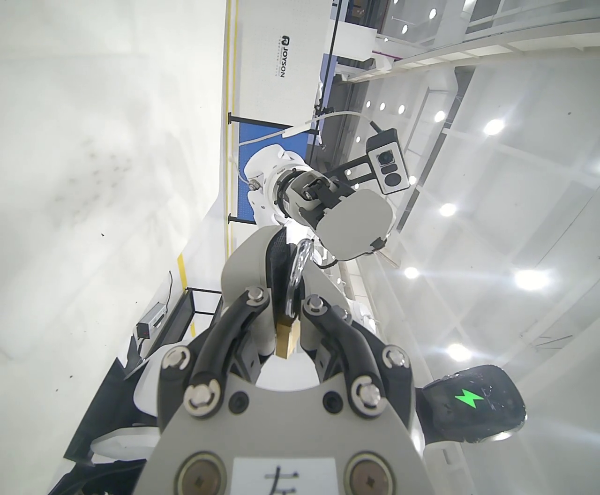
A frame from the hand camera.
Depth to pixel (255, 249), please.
Around 10.8 cm.
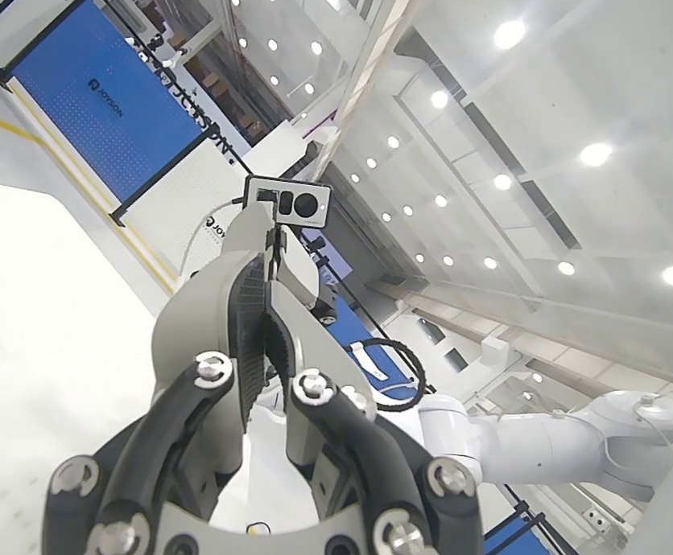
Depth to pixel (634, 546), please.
Around 40.4 cm.
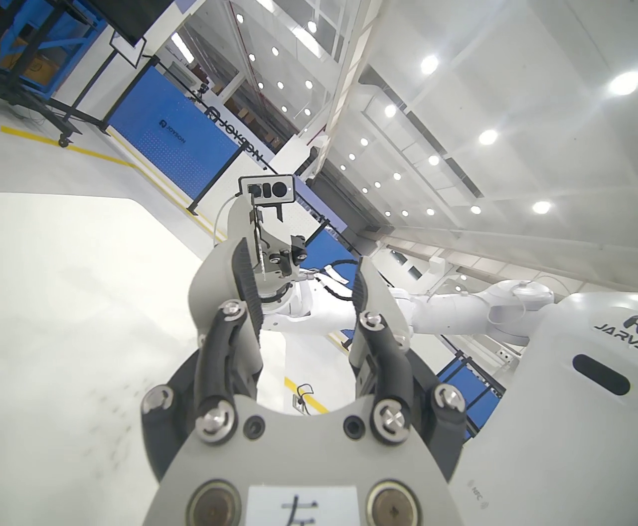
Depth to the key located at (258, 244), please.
Around 18.2 cm.
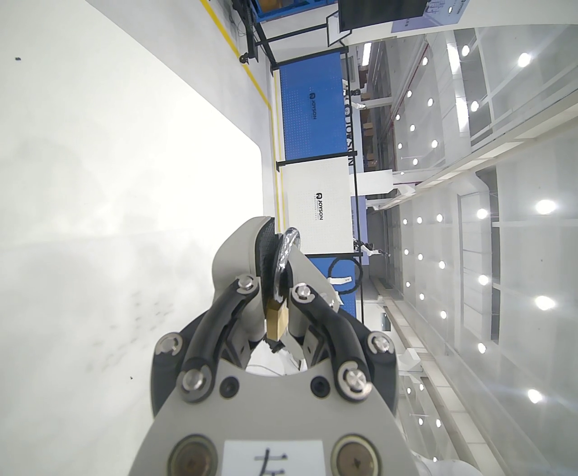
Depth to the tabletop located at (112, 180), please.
Around 22.8 cm.
